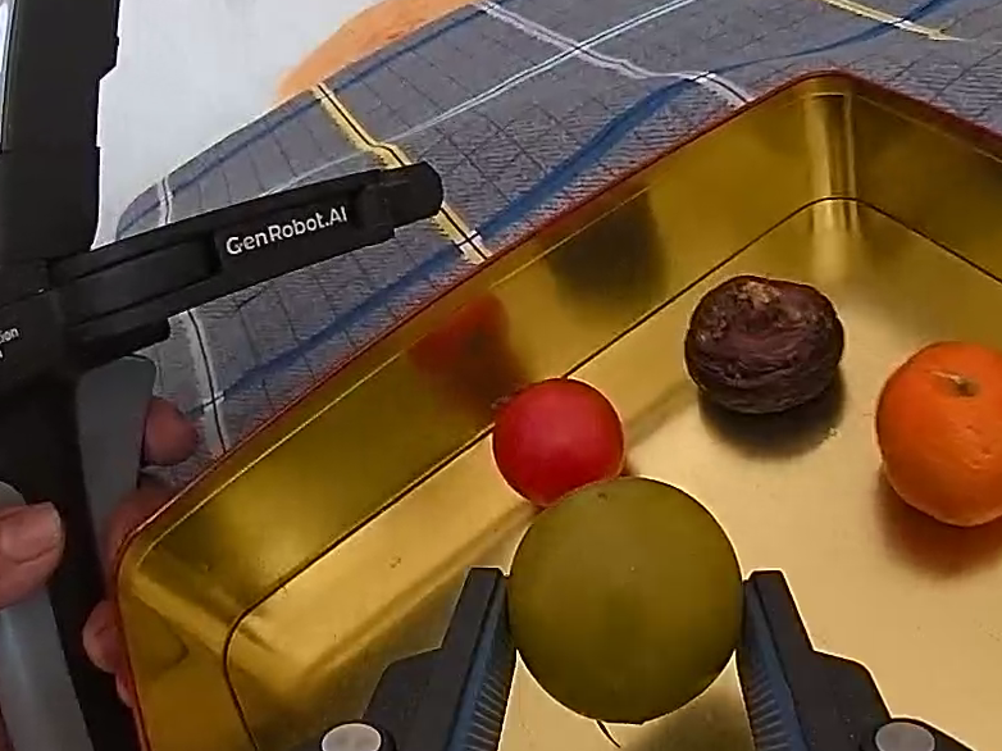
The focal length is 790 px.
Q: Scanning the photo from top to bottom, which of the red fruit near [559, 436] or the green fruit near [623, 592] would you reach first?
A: the red fruit
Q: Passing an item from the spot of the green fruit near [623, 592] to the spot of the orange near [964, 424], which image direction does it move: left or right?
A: right
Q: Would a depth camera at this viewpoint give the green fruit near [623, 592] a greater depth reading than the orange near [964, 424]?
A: no
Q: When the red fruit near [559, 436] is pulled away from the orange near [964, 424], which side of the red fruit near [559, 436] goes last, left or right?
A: right
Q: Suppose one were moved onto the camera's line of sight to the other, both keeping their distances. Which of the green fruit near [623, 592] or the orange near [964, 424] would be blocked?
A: the orange
